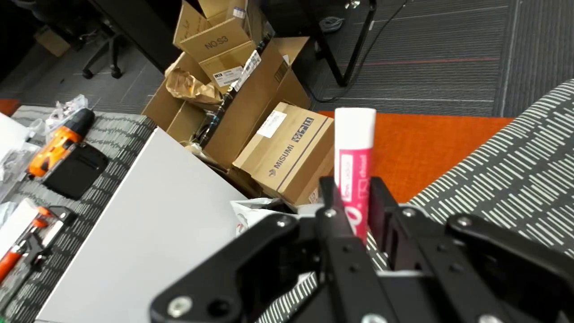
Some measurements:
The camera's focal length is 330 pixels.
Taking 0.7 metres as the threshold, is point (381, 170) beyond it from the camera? yes
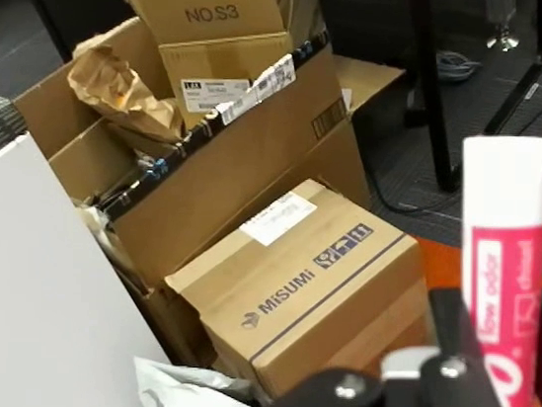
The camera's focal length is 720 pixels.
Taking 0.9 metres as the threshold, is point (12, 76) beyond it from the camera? yes
